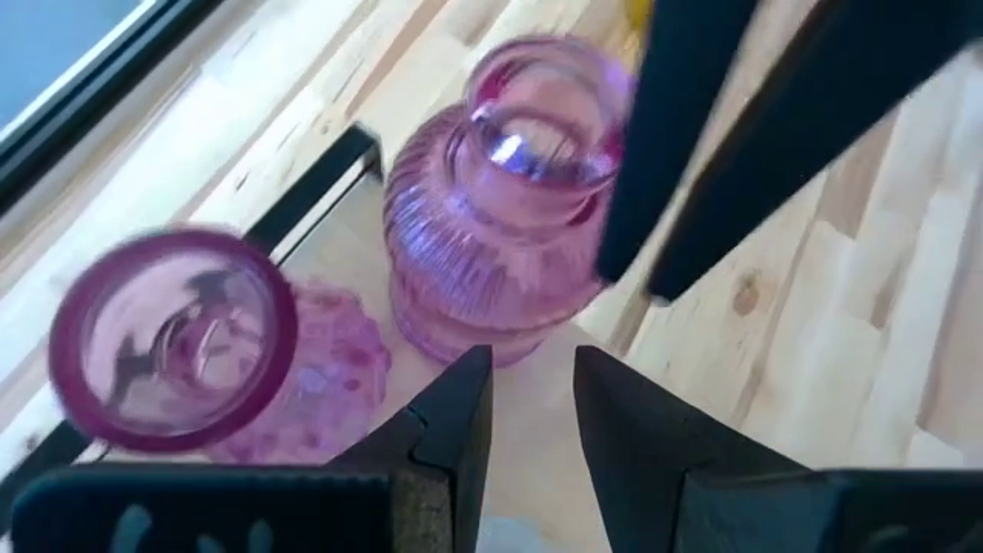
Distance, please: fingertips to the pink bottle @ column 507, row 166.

It measures 0.045 meters.

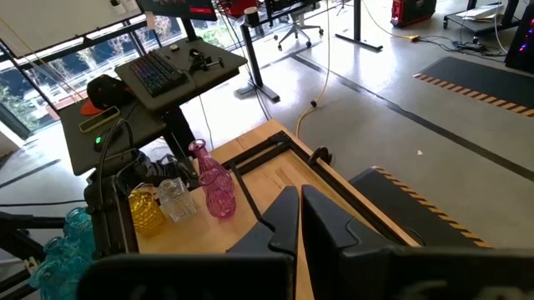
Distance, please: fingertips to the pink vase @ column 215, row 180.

It measures 0.414 meters.

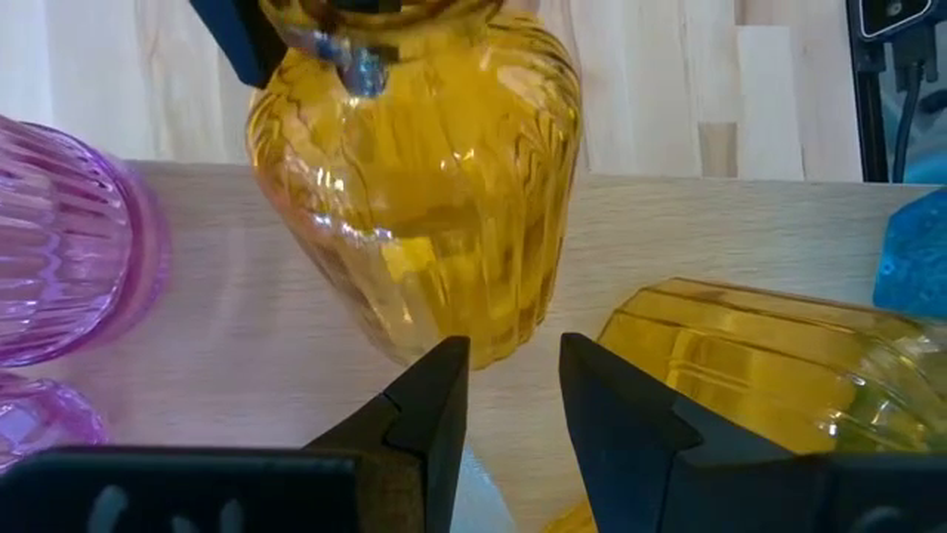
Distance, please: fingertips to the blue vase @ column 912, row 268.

It measures 0.162 meters.

